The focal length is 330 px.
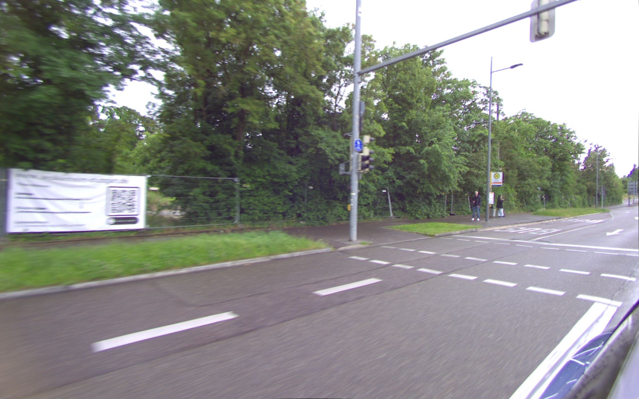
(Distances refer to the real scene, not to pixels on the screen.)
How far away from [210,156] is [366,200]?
8748mm

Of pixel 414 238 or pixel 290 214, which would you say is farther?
pixel 290 214

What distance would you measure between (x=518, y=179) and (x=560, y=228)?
2346 cm

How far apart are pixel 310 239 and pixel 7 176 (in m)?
8.58

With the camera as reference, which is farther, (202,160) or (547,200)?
(547,200)

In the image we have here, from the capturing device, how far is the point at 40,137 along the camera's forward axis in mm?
9529

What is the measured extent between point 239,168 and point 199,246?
6547 mm

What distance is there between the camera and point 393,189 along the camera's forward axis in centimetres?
2067

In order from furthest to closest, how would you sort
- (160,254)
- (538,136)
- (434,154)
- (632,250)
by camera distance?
(538,136)
(434,154)
(632,250)
(160,254)

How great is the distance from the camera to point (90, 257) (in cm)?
645

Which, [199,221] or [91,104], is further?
[199,221]

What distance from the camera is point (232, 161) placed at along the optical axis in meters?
13.7

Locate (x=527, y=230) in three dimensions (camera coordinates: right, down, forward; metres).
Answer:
(10.24, 1.63, 15.93)

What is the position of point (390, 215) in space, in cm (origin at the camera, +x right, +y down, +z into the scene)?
(473, 123, 2064)

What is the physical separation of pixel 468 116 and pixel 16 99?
27998 millimetres

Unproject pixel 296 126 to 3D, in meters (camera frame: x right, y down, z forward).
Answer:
(-0.92, -3.28, 16.19)

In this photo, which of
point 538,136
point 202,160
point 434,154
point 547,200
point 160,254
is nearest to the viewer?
point 160,254

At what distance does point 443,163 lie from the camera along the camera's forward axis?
64.7 ft

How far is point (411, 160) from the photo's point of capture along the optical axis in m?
23.0

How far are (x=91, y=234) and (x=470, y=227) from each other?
15.6 meters

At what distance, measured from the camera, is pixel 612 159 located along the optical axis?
63.5 meters

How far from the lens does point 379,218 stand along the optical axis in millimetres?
19387

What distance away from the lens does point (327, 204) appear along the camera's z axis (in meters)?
17.1
